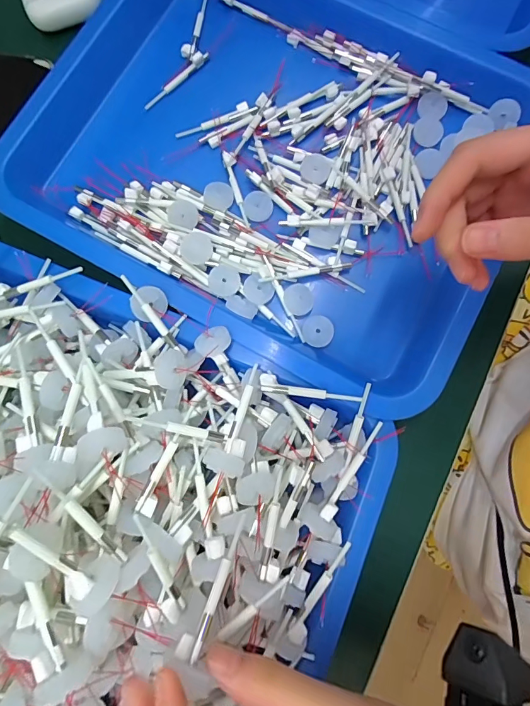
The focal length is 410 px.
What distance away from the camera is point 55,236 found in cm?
26.2

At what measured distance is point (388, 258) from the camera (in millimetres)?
277

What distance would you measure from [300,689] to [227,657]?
0.105 ft

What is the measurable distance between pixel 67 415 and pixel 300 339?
0.468 ft

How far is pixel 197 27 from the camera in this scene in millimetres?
295

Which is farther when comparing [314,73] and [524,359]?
[524,359]

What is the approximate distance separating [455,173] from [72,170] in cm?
25.8

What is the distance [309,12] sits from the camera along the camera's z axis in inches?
11.04

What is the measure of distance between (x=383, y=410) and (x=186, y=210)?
0.19m

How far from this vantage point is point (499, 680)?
0.23 meters

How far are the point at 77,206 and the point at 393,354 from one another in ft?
0.79

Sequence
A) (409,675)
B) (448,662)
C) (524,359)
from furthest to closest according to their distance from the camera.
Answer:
(409,675) > (524,359) > (448,662)

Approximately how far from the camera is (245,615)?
0.680ft

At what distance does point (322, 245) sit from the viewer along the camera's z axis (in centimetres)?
27.9

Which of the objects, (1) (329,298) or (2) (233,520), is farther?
(1) (329,298)

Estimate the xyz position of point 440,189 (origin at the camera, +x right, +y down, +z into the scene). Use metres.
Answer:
(0.078, -0.073, 0.173)

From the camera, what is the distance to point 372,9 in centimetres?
26.5

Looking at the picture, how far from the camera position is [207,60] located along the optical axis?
29.5cm

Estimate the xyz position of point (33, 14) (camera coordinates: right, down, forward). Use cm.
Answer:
(-17.7, -26.0, 29.5)

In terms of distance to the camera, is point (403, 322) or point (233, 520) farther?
point (403, 322)

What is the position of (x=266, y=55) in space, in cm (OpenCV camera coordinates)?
(0.1, -23.1, 29.5)

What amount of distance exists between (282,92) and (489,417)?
36.0 cm

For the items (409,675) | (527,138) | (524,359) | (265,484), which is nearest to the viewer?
(527,138)
